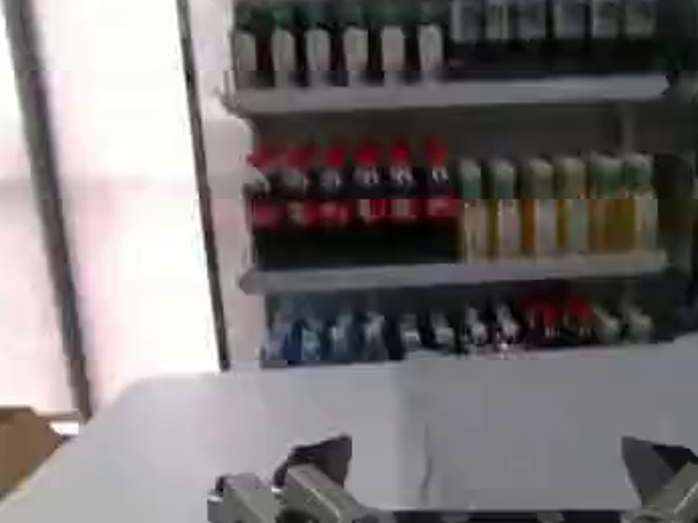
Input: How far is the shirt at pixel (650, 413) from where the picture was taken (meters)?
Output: 0.474 m
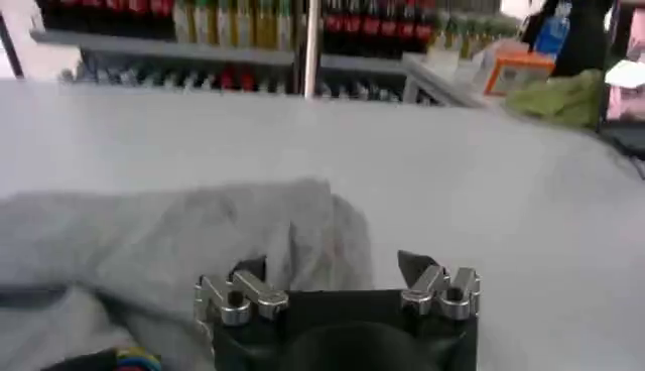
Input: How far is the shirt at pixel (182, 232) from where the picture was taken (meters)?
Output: 0.264 m
